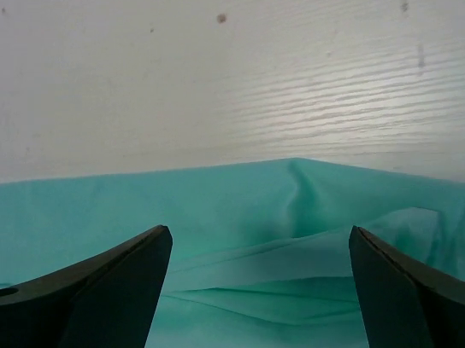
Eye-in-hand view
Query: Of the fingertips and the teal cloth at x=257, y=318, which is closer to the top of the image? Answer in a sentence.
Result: The fingertips are nearer the top of the image than the teal cloth at x=257, y=318.
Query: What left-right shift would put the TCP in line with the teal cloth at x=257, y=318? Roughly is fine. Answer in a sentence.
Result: Laterally, the teal cloth lies away from the gripper tips by 5 mm to the left.
